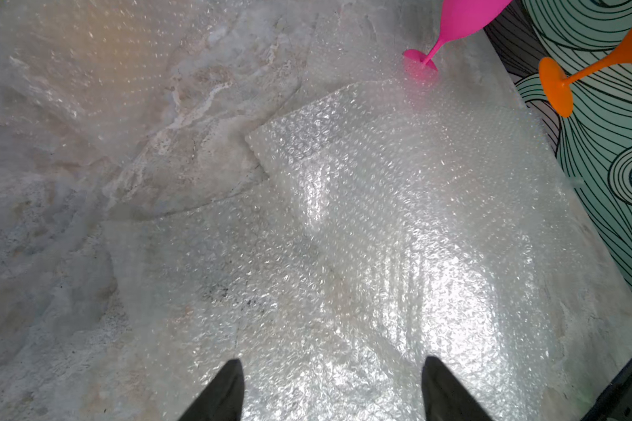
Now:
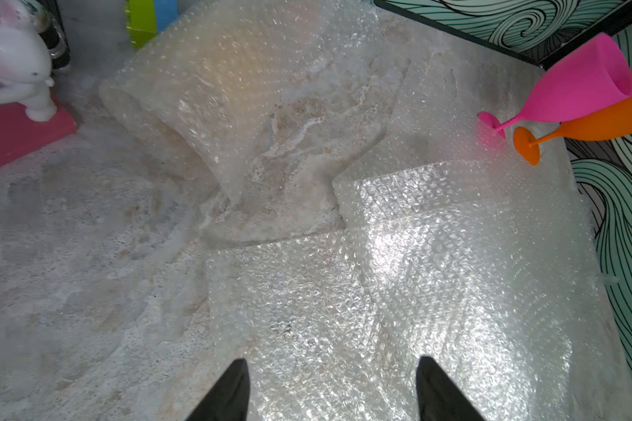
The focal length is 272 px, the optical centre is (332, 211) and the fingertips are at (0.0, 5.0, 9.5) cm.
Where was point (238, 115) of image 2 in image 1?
[100, 72]
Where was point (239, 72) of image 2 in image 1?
[88, 27]
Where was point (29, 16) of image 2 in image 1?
out of view
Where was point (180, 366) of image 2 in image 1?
[102, 352]
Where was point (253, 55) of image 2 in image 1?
[105, 10]
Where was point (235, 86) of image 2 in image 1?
[85, 41]
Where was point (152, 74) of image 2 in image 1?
out of view
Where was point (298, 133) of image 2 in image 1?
[205, 101]
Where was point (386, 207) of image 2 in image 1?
[302, 145]
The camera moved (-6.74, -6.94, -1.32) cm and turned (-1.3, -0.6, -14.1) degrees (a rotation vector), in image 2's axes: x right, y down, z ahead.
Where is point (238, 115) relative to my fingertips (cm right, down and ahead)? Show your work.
Match in image 1: (100, 72)
Lens distortion: small
Corrected for the turn = (100, 72) rotated by (1.3, 0.6, 14.1) degrees = (143, 13)
Shift in y = 13 - 115 = -102 px
Pixels from centre = 13 - 211 = -198 px
Depth = (focal length * move down - pixels from centre * move ahead) / shift = (272 * (-6.94) - (-198) * (-1.32)) / (-102) = (-1887.68 - 261.36) / (-102) = -2149.04 / (-102) = 21.1 cm
Right of the camera ≈ -7.3 cm
Down from the camera ≈ -7.0 cm
From the fingertips = (right, down, depth) - fingertips = (-7.3, -7.0, 21.1) - (0.0, 5.0, 9.5) = (-7.3, -12.0, 11.6) cm
Between the fingers? no
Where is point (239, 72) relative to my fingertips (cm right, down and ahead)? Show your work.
Match in image 1: (88, 27)
Lens distortion: small
Corrected for the turn = (88, 27) rotated by (1.3, 0.6, 14.1) degrees = (142, -35)
Shift in y = -35 - 72 = -107 px
Pixels from centre = -35 - 211 = -246 px
Depth = (focal length * move down - pixels from centre * move ahead) / shift = (272 * (-6.94) - (-246) * (-1.32)) / (-107) = (-1887.68 - 324.72) / (-107) = -2212.4 / (-107) = 20.7 cm
Right of the camera ≈ -7.1 cm
Down from the camera ≈ -9.9 cm
From the fingertips = (right, down, depth) - fingertips = (-7.1, -9.9, 20.7) - (0.0, 5.0, 9.5) = (-7.1, -14.9, 11.2) cm
Between the fingers? no
